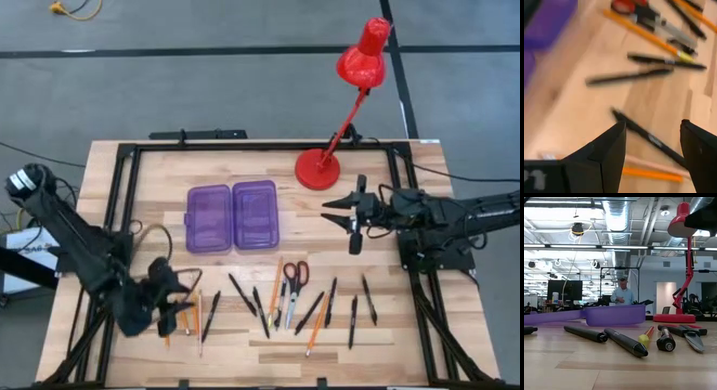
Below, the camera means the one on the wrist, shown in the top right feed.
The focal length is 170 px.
Under 20 cm from my fingertips to the black pen at pixel <648, 139>? (yes/no)
yes

